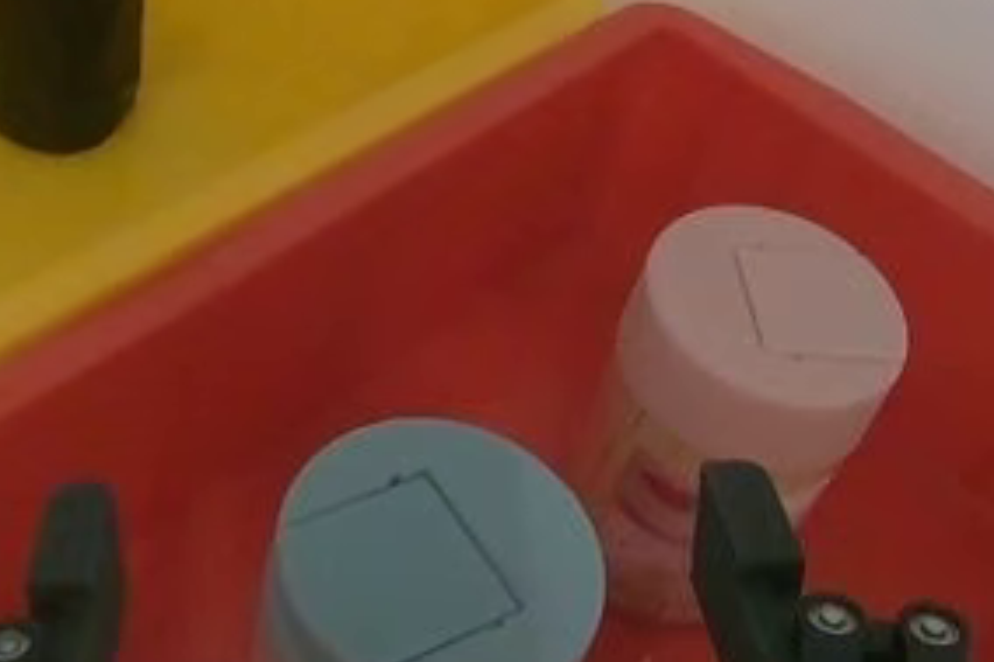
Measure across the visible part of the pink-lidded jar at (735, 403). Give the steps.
Real size ≈ 9.0 cm
Edges: (645, 614), (813, 222)
Size in pixels = √((813 − 645)² + (614 − 222)²) = 426 px
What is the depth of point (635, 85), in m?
0.345
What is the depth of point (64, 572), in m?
0.154
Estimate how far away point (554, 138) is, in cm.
32.8
